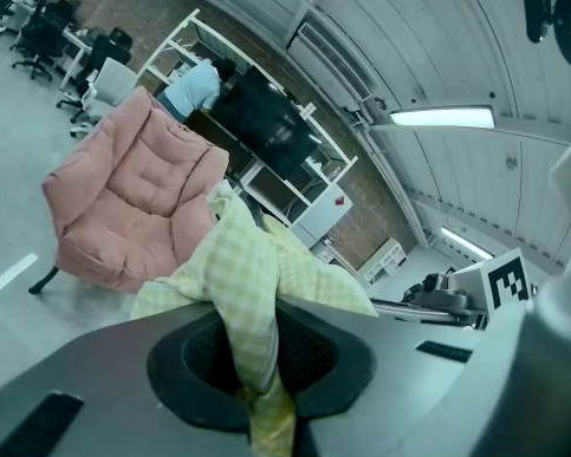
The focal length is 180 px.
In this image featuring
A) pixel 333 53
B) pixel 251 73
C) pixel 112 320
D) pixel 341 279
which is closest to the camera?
pixel 341 279

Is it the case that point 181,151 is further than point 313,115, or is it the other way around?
point 313,115

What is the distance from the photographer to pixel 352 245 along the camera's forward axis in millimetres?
4025

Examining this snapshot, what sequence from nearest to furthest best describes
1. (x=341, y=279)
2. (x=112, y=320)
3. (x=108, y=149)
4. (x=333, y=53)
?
1. (x=341, y=279)
2. (x=108, y=149)
3. (x=112, y=320)
4. (x=333, y=53)

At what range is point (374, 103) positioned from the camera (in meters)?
2.341

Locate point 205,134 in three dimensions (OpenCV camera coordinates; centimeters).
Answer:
(-115.9, -139.6, 222.4)

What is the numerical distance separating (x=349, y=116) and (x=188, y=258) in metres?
3.204

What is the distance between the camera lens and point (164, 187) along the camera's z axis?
74.5 centimetres

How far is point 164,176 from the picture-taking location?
2.438 ft

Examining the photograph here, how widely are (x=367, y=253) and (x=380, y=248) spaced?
380 mm

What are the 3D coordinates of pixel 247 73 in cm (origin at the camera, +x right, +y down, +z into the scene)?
(-32.3, -153.6, 136.1)

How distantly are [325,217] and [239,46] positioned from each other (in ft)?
9.887

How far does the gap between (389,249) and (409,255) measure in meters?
1.051

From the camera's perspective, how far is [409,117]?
62.84 inches

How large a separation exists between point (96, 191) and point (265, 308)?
744 millimetres

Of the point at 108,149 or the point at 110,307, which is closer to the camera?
the point at 108,149

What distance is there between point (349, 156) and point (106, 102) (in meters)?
3.688

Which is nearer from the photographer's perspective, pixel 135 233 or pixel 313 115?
pixel 135 233

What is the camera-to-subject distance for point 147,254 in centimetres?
52.4

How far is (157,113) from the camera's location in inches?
24.38

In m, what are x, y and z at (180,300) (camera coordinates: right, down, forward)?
(-0.060, 0.044, 0.091)

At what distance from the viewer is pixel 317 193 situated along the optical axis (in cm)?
272.2

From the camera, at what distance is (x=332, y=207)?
2.767 m
